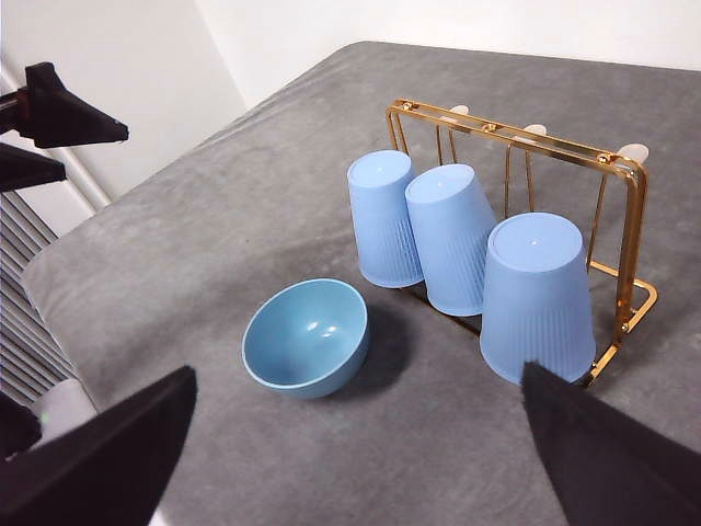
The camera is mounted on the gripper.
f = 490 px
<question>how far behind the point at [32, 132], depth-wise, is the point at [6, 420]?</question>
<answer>137mm</answer>
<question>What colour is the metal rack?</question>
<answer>The metal rack is gold.</answer>
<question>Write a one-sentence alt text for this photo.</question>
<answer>A bowl sits on a cloth-covered table beside a rack holding three upside-down cups, with dark gripper fingers at the edges of the view.</answer>
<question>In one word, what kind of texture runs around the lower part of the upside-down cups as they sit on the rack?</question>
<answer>Ribbed</answer>
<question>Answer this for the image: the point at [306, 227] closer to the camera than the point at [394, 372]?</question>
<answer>no</answer>
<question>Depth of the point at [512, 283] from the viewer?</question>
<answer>310mm</answer>
